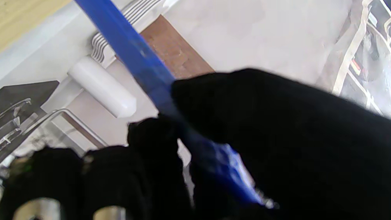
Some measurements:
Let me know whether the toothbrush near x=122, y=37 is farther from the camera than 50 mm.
yes

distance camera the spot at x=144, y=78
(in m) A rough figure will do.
0.10 m

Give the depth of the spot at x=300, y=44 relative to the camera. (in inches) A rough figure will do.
28 in

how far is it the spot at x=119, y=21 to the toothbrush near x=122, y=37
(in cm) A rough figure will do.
1 cm

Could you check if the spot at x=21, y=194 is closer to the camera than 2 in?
no

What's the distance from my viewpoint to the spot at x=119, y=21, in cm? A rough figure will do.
11 cm

